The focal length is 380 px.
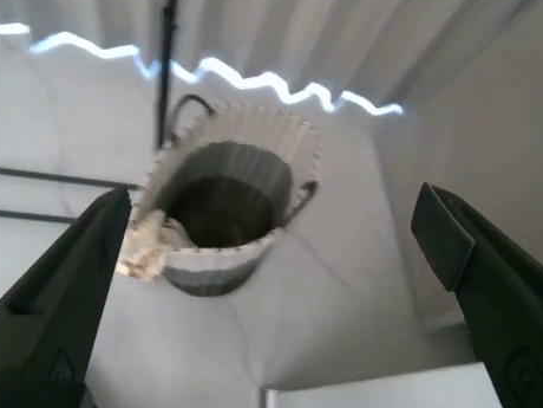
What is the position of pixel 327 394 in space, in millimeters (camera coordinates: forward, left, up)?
(682, -98, -338)

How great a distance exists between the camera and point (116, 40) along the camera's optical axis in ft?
4.384

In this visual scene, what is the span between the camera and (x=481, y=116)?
1255mm

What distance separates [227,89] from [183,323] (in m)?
0.930

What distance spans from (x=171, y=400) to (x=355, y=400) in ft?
2.029

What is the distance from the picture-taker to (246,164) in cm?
113.9

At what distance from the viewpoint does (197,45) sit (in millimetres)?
1350

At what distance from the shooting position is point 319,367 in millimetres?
1169

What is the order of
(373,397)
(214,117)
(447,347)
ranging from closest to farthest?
(373,397) < (214,117) < (447,347)

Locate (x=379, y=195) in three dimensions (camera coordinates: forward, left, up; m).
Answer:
(1.555, -0.426, 0.034)

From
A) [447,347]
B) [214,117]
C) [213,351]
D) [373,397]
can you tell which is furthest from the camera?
[447,347]

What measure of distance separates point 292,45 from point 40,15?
87.1 cm

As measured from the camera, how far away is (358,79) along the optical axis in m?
1.537

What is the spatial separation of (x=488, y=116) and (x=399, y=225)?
1.561 ft

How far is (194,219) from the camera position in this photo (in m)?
1.226

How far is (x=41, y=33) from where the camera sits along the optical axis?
1284 mm

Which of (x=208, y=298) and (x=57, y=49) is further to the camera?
(x=57, y=49)

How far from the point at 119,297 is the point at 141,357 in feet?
0.589

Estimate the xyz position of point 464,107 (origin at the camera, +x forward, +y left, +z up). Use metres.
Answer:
(1.322, -0.644, 0.325)

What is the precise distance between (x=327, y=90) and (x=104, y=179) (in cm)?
94.4

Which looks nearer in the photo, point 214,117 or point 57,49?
point 214,117

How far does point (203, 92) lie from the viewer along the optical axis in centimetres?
149.5

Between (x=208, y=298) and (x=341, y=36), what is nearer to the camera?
(x=208, y=298)
